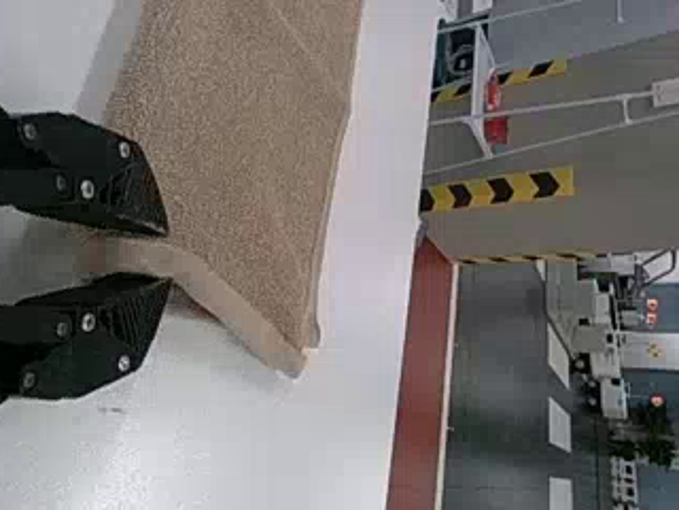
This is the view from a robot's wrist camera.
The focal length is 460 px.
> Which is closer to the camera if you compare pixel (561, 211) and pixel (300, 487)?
pixel (300, 487)
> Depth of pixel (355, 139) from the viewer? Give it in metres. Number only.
0.39
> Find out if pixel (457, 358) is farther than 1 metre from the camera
yes
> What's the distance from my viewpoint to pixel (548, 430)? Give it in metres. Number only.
5.68
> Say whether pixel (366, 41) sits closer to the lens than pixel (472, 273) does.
yes
